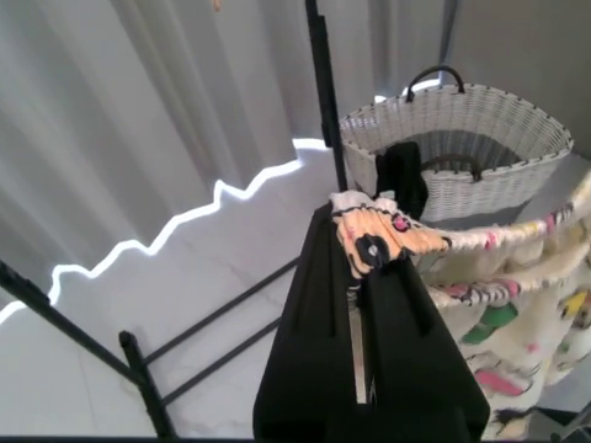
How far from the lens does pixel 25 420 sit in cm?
109.6

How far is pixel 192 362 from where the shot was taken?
3.746ft

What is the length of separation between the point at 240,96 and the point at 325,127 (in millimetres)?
422

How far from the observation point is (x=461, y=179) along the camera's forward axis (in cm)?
83.2

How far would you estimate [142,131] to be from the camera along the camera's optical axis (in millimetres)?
1155

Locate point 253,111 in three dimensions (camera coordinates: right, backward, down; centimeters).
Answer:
(-13.4, -129.7, -35.1)

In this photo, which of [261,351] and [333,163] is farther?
[333,163]

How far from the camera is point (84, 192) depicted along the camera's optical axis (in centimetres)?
117.9

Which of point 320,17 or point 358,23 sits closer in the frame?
point 320,17

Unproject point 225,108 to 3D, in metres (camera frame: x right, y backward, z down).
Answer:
(-0.211, -1.243, -0.344)

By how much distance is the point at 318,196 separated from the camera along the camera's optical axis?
4.815 feet

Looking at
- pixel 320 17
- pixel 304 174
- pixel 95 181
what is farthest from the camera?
pixel 304 174

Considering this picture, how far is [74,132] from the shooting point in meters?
1.071

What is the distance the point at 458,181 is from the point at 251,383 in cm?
73.1

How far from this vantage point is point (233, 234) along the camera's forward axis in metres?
1.413

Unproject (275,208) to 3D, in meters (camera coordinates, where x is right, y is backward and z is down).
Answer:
(-0.072, -1.462, -0.046)

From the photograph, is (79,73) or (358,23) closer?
(79,73)

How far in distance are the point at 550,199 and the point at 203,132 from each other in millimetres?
1159

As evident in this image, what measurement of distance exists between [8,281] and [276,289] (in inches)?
28.14

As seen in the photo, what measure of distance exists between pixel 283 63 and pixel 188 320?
33.18 inches

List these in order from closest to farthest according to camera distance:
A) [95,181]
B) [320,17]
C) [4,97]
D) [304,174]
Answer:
[320,17] < [4,97] < [95,181] < [304,174]

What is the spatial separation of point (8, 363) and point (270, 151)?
1.030 m

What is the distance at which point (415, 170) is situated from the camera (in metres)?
0.814
